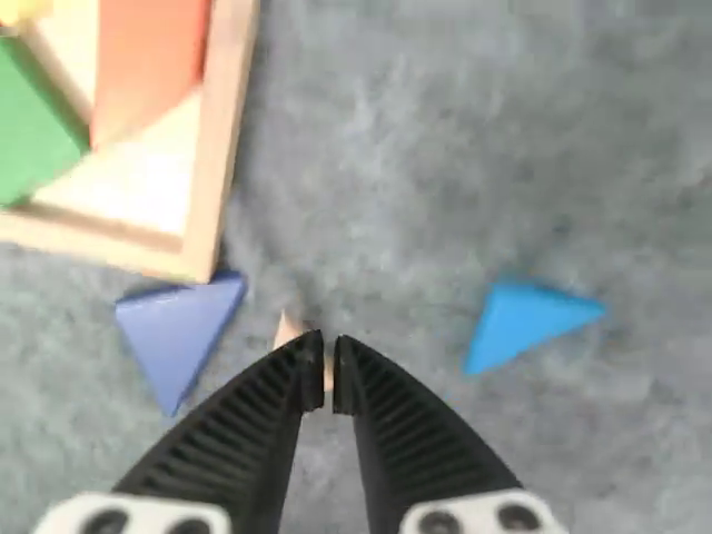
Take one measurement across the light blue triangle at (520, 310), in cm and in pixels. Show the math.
True size ≈ 2.2 cm
Edges: (507, 281), (536, 344)
Apparent size = √((536 − 507)² + (344 − 281)²) = 69 px
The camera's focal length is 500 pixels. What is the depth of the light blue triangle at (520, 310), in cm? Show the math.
Distance = focal length × true size / apparent size = 500 × 2.2 / 69 = 15.9 cm
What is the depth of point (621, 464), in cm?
19.2
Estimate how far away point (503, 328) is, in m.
0.158
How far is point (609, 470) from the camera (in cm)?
19.3
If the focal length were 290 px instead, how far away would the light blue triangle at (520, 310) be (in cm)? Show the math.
Distance = focal length × true size / apparent size = 290 × 2.2 / 69 = 9.2 cm
